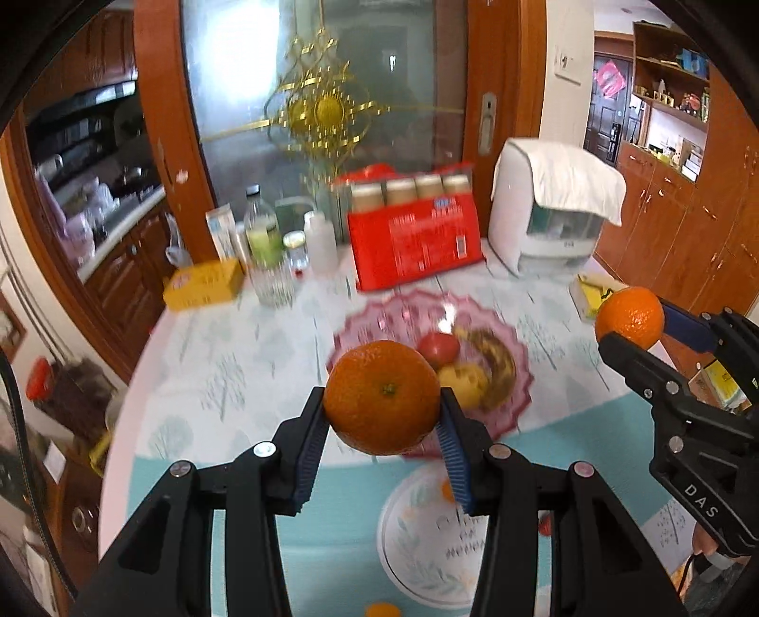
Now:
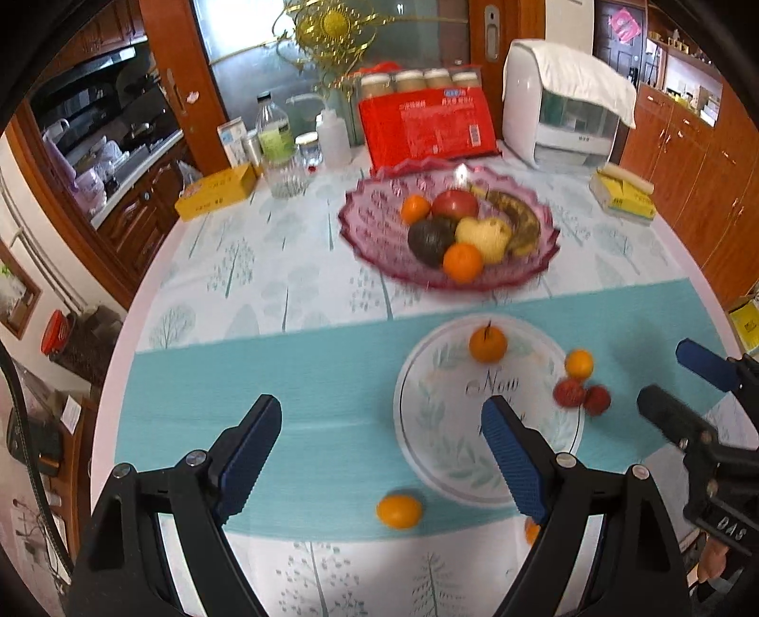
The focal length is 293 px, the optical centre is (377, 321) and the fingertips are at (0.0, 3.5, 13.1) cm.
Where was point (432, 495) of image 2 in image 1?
[409, 601]
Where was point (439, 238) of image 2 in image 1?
[420, 392]
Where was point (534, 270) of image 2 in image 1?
[505, 429]
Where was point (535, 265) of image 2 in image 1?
[506, 421]
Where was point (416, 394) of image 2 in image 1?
[395, 527]
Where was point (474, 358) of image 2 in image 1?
[445, 497]
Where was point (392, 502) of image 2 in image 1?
[377, 610]
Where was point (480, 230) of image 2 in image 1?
[460, 383]
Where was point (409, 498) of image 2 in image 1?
[390, 605]
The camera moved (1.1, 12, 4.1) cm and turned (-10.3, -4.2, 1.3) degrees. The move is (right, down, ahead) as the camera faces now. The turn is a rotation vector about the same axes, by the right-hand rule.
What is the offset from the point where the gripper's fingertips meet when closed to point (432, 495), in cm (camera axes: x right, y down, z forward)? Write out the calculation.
Same point in image 1: (409, 601)
Lens distortion: too large to triangulate
Estimated depth ≈ 22.4 cm
Right of the camera ≈ 4.9 cm
Down from the camera ≈ 15.5 cm
From the fingertips = (right, down, depth) − fingertips = (4.9, 15.5, 22.4) − (0.0, 3.5, 13.1) = (4.9, 12.0, 9.3) cm
If I closed now, would that point be between the fingertips? no
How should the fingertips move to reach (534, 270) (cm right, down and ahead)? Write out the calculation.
Same point in image 1: (505, 429)
Lens distortion: too large to triangulate
Estimated depth ≈ 26.5 cm
Right of the camera ≈ 16.0 cm
Down from the camera ≈ -5.2 cm
From the fingertips = (right, down, depth) − fingertips = (16.0, -5.2, 26.5) − (0.0, 3.5, 13.1) = (16.0, -8.7, 13.4) cm
If I closed now, would that point be between the fingertips? no
